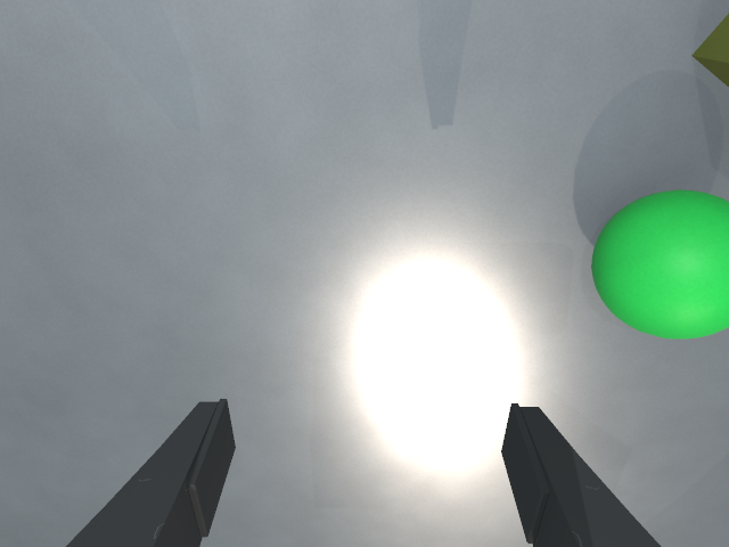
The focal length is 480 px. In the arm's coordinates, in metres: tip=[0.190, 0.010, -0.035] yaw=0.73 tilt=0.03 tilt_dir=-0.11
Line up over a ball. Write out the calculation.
Ball: at (666, 264)
Spot straight below the gripper: (366, 281)
Error right in the image ≈ 0.076 m
Error up in the image ≈ 0.027 m
Image right, in the arm's axes = (cos(yaw), sin(yaw)) = (cos(0.73), sin(0.73)) = (0.745, 0.667)
Image up, in the arm's axes = (-sin(yaw), cos(yaw)) = (-0.667, 0.745)
Move = error right × image right + error up × image up = 0.076 × (0.745, 0.667) + 0.027 × (-0.667, 0.745) = (0.039, 0.071) m
Target = tip + move = (0.190, 0.010) + (0.039, 0.071) = (0.229, 0.081) m
Length of the move = √(0.039² + 0.071²) = 0.081 m
Lined up already (within 0.02 m)? 0.081 ≥ 0.02, so no
